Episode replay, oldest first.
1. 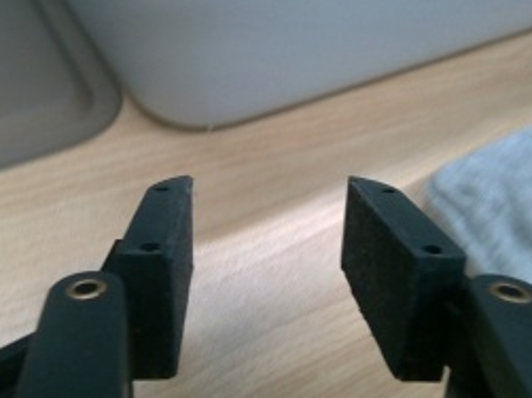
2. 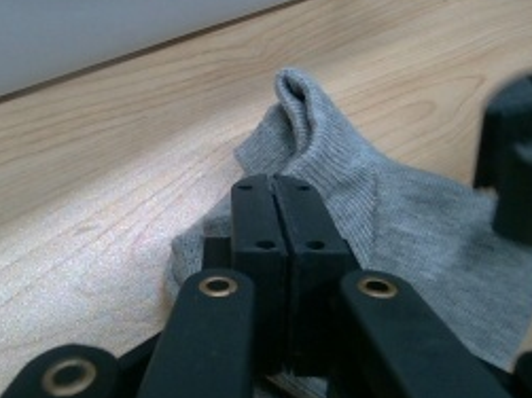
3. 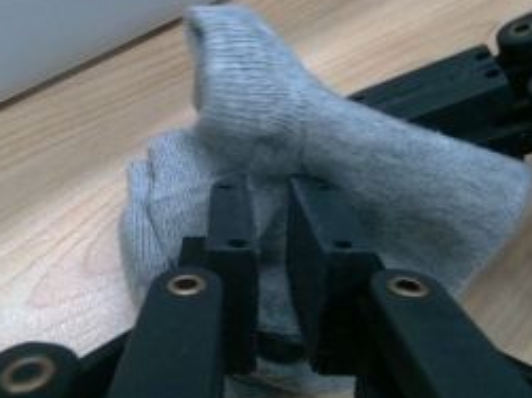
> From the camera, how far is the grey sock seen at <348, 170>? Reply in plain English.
I'd say 8.7 cm.
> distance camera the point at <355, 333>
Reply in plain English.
Around 7.5 cm.
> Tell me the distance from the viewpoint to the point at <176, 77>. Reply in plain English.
Roughly 16.7 cm.
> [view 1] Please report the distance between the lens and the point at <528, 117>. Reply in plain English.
Depth: 21.2 cm.
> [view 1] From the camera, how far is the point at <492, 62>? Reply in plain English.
Its depth is about 23.6 cm.
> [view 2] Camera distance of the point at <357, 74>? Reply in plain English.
About 20.8 cm.
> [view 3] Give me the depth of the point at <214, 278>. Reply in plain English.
Roughly 6.7 cm from the viewpoint.
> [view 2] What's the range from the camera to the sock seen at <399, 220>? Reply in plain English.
14.8 cm.
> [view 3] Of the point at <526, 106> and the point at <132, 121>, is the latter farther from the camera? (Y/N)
Y
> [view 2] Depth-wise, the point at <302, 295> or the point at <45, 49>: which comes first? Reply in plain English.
I'd say the point at <302, 295>.
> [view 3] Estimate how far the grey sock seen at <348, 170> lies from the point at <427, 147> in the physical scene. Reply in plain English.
Best guess: 1.4 cm.
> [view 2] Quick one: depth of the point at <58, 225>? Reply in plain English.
The point at <58, 225> sits about 12.0 cm away.
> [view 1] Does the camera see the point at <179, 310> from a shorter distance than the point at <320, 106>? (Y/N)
Y
